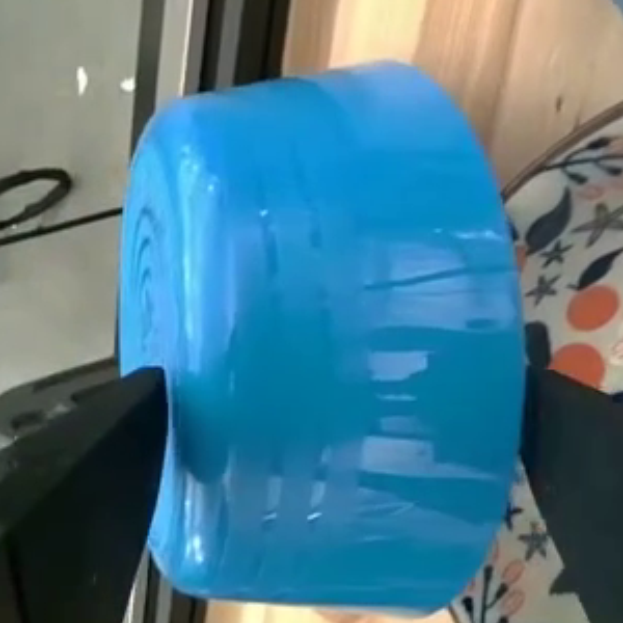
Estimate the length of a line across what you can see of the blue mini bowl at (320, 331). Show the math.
Real size ≈ 8.7 cm
Edge pixels: (321, 73), (321, 605)
Apparent size = 605 − 73 = 532 px
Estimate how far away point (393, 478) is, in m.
0.095
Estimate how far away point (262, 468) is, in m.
0.094
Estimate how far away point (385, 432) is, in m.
0.093
